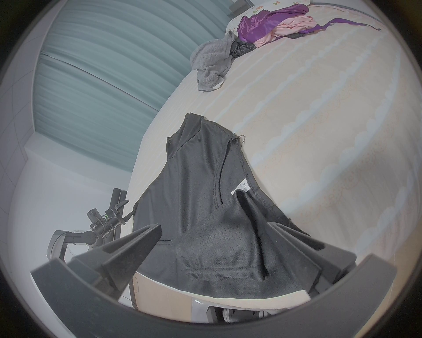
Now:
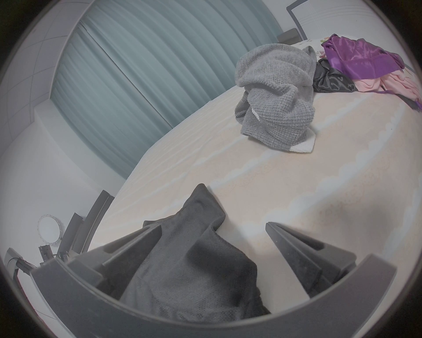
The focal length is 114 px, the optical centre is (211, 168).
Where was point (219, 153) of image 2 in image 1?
[193, 103]
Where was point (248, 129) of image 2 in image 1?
[200, 88]
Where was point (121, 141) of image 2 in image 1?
[116, 139]
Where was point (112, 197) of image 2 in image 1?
[124, 190]
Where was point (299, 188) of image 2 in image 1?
[215, 97]
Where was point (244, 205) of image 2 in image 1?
[201, 110]
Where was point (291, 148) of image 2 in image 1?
[213, 88]
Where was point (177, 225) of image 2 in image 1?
[181, 129]
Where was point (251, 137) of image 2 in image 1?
[203, 90]
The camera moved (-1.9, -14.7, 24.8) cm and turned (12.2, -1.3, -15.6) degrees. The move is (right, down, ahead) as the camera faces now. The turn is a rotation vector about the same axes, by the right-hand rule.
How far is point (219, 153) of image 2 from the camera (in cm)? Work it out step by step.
Same point in image 1: (193, 103)
Lens distortion: too large to triangulate
Estimated depth ≈ 21.5 cm
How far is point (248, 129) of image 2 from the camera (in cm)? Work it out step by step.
Same point in image 1: (200, 88)
Lens distortion: too large to triangulate
Estimated depth ≈ 15.3 cm
